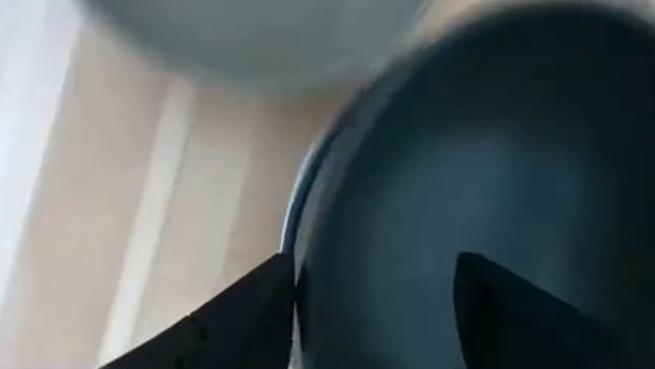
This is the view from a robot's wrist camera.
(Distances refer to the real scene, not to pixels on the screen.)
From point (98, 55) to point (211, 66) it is 9.8 cm.
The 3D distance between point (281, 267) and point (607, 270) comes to 12.4 cm.
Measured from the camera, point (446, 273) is 15.7 cm away.
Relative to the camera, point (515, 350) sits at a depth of 7.8 cm.
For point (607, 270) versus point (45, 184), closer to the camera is point (607, 270).
